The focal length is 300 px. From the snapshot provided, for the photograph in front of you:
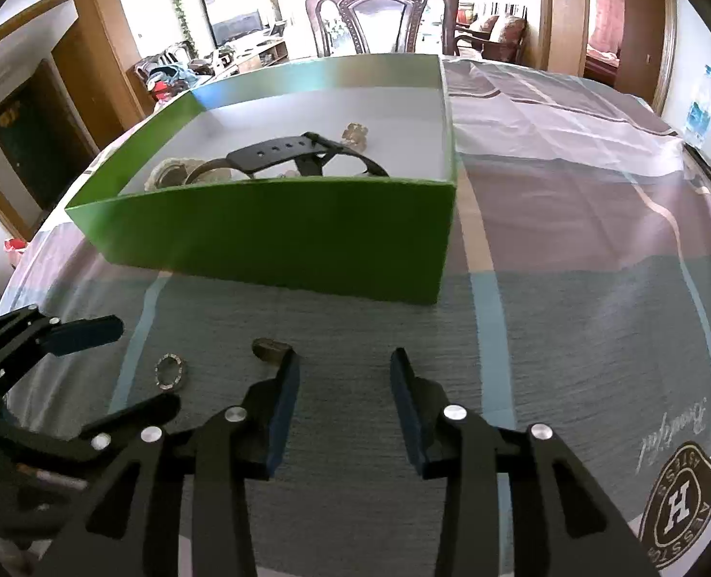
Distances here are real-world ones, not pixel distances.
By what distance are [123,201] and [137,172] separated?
14.2 centimetres

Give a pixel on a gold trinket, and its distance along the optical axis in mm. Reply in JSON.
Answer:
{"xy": [356, 134], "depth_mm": 222}

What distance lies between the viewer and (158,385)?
13.4 cm

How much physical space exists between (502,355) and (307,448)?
0.098 m

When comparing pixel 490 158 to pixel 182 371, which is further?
pixel 490 158

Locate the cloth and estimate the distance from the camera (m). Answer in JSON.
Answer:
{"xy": [568, 336], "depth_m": 0.124}

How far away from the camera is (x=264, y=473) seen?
0.209 ft

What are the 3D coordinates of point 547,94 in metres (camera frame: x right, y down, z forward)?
(0.296, -0.293, 0.307)

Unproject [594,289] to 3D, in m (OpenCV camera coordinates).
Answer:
(0.144, 0.001, 0.135)

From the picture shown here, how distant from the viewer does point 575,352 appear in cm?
11.9

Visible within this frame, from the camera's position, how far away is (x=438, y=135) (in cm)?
23.0

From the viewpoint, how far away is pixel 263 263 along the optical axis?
14.4 cm

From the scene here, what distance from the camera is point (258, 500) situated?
10.1 cm

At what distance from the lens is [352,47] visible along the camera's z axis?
67.5 cm

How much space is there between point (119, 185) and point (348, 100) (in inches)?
9.13

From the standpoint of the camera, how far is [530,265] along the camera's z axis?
15.1 centimetres

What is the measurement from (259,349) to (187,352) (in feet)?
0.162

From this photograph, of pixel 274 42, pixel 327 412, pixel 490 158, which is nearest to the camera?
pixel 327 412

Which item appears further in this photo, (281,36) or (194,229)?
(281,36)
